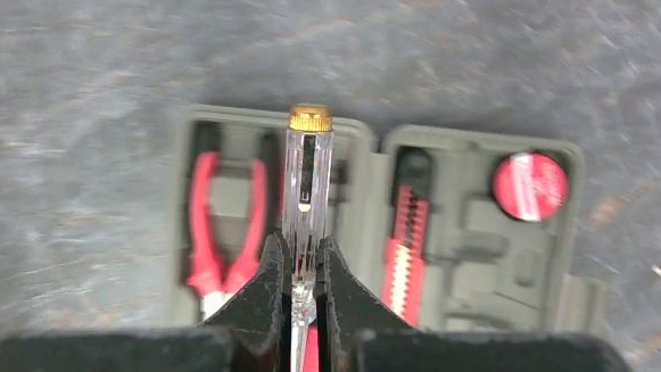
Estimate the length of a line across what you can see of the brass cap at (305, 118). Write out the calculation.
True size: about 1.1 cm
Opposite edges: (290, 118), (331, 118)
Size in pixels = 331 - 290 = 41 px
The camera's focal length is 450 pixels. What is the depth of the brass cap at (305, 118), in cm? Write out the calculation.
Depth = focal length * true size / size in pixels = 450 * 1.1 / 41 = 12.1 cm
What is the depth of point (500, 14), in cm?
28.6
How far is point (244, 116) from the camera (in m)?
0.284
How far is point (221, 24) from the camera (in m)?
0.290
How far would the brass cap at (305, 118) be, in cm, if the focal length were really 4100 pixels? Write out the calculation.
Depth = focal length * true size / size in pixels = 4100 * 1.1 / 41 = 110.0 cm
